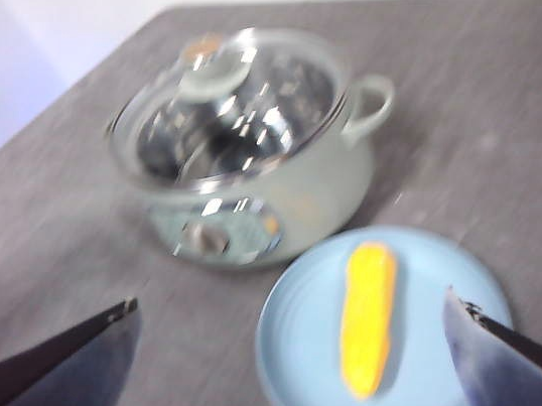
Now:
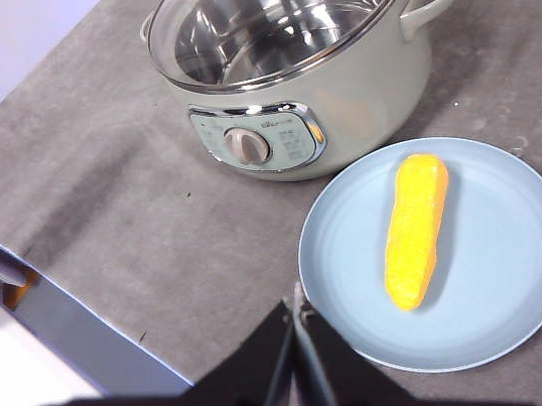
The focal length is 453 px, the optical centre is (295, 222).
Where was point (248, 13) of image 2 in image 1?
[204, 117]
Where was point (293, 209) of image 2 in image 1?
[250, 297]
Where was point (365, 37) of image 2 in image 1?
[313, 147]
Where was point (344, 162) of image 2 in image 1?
[296, 251]
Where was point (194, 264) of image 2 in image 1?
[149, 356]
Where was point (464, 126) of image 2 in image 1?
[408, 218]
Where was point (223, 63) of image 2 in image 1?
[181, 160]
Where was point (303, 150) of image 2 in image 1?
[260, 243]
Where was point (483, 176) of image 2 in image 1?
[426, 265]
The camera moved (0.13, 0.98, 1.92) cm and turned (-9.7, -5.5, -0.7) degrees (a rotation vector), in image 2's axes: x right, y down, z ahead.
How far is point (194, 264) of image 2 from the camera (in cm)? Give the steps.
In image 1: (149, 356)
Lens distortion: small
Corrected for the turn = (149, 356) rotated by (9.7, 5.5, 0.7) degrees = (199, 272)
Parallax in y = 272 - 264 = 8 px, too small to triangulate
Estimated depth ≈ 44.3 cm
